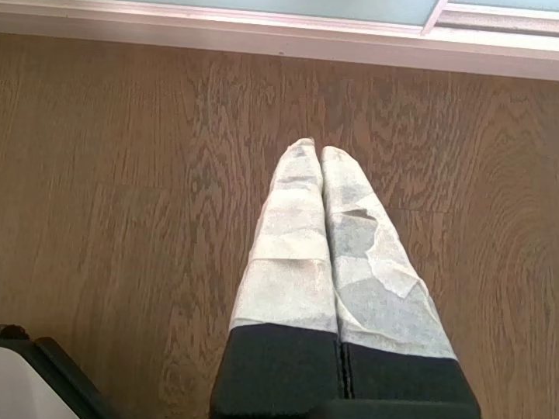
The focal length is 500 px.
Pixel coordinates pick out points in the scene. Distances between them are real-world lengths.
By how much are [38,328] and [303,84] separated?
1.627 ft

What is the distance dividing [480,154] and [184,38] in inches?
18.20

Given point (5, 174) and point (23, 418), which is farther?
point (5, 174)

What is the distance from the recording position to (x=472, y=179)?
0.714 metres

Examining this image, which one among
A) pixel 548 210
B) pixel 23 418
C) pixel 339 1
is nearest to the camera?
pixel 23 418

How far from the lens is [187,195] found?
69.4 centimetres

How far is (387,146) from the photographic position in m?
0.718

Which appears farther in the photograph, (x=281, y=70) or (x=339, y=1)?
(x=281, y=70)

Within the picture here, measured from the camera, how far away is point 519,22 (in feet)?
2.076

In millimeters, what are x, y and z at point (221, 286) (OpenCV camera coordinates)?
(-78, 102, 671)

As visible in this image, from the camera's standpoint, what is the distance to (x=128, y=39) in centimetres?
72.7

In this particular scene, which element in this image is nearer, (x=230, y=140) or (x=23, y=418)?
(x=23, y=418)

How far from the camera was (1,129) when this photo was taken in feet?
2.308

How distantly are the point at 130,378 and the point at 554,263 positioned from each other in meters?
0.590

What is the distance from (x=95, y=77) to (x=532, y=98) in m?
0.648

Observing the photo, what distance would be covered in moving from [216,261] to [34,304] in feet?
0.806

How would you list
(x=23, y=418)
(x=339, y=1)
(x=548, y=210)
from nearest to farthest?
(x=23, y=418), (x=339, y=1), (x=548, y=210)

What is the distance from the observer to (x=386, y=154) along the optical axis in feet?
2.348

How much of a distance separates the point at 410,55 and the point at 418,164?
15.9cm

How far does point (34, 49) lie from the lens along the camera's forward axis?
72.8 centimetres

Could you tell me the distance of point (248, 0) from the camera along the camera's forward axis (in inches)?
25.45

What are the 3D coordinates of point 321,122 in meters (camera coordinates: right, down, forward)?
(0.059, -0.125, 0.721)

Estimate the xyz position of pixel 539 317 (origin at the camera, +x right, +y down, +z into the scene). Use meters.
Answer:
(0.350, 0.145, 0.682)
